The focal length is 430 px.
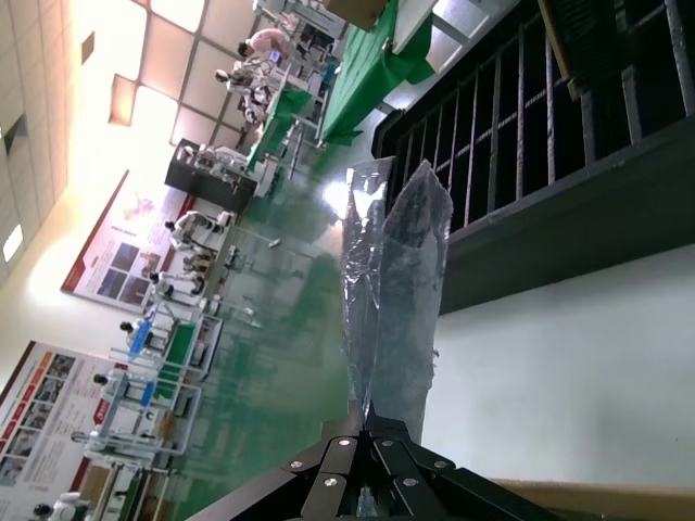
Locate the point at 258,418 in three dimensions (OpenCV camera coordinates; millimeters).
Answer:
(-758, 1417, 3761)

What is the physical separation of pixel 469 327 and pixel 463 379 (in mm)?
76

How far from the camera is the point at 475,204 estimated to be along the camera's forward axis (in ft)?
1.665

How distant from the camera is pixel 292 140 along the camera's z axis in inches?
254.75

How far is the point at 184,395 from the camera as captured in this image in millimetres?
6290

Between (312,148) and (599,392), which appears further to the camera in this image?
(312,148)

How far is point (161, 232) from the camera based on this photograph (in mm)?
7720

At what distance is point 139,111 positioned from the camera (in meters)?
8.016

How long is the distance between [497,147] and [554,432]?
32.0cm

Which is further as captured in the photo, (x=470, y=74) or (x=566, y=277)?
(x=470, y=74)

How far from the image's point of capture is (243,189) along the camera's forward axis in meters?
7.308

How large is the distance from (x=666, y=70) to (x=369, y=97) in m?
1.498

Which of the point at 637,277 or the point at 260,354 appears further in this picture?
the point at 260,354

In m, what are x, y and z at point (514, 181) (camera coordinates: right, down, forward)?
(0.191, -0.087, 0.480)

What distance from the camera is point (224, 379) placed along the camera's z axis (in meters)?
5.443

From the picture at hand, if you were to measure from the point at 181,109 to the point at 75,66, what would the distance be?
2.013 meters

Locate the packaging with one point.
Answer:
(392,259)

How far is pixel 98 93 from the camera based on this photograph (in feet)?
24.011
